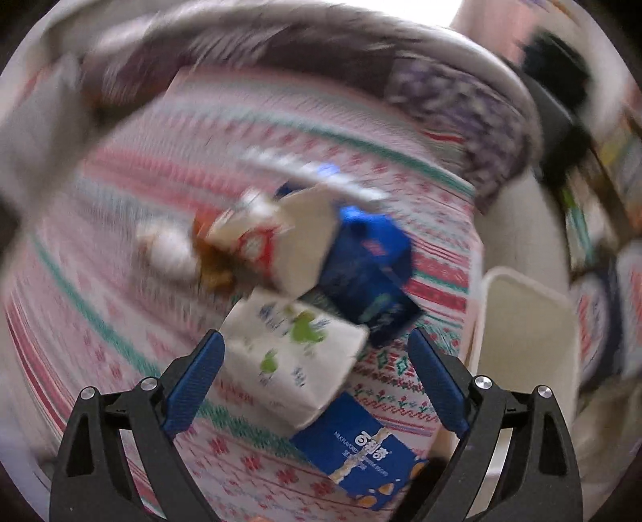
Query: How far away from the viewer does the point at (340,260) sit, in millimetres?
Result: 178 mm.
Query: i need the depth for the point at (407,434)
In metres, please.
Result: 0.152 m.
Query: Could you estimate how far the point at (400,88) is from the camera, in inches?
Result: 12.9 in.
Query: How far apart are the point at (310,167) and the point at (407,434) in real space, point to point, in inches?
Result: 8.8 in.
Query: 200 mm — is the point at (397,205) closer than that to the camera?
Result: No.
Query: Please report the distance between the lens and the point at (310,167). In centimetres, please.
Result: 18.1 cm.
